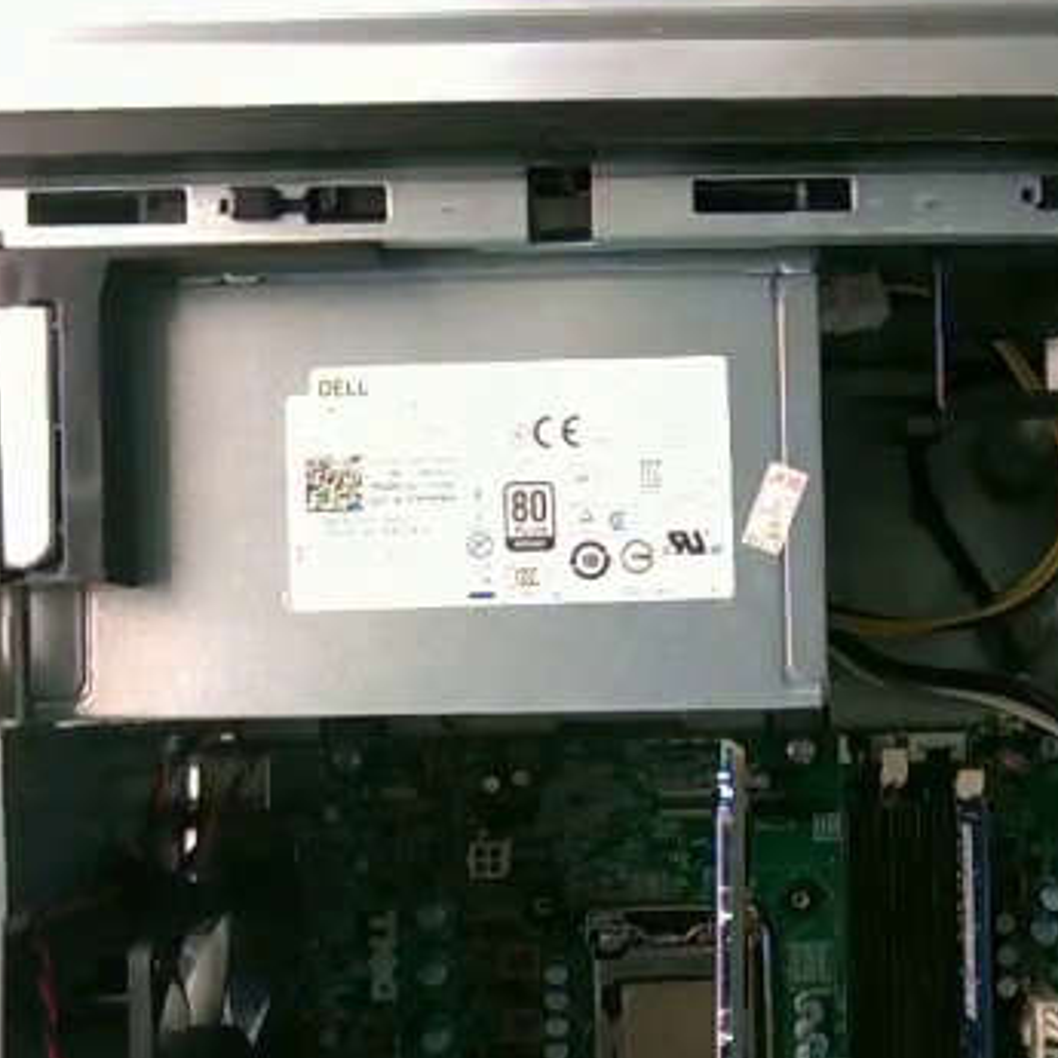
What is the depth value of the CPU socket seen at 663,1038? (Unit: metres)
About 0.348 metres.
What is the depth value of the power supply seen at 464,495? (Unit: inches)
About 8.4 inches.
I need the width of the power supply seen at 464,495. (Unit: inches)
About 3.1 inches.
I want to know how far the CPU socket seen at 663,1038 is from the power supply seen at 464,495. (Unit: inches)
About 7.6 inches.
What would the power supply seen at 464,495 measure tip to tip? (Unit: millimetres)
About 119 millimetres.
